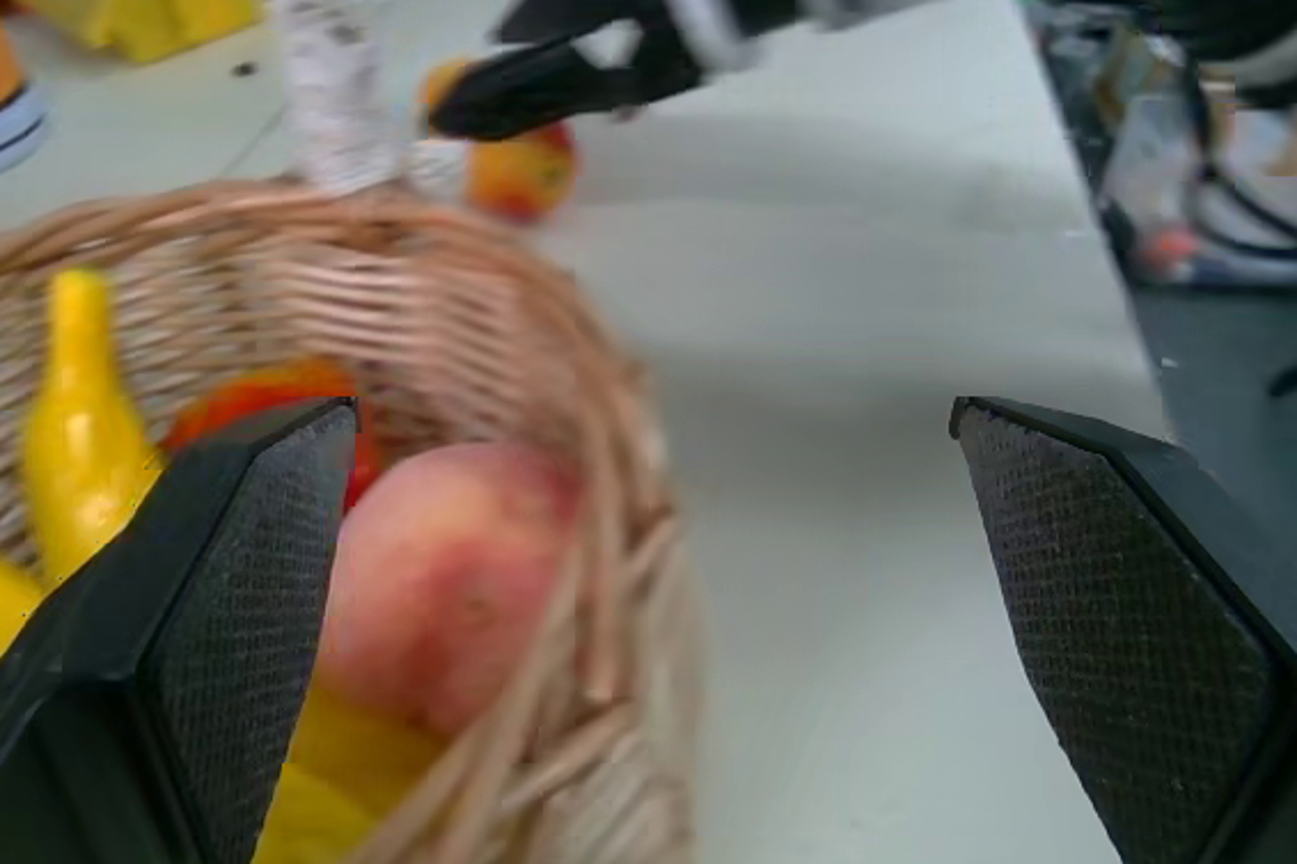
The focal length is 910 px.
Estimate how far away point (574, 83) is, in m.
0.295
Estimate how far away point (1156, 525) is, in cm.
6.9
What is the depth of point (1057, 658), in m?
0.084
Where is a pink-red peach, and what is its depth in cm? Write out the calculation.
Position in the image: (447, 578)
Opposite edges: (377, 711), (500, 445)
Apparent size = sqrt((500 - 377)^2 + (711 - 445)^2) = 293 px
Actual size: about 5.9 cm
Depth = focal length * actual size / apparent size = 910 * 5.9 / 293 = 18.3 cm
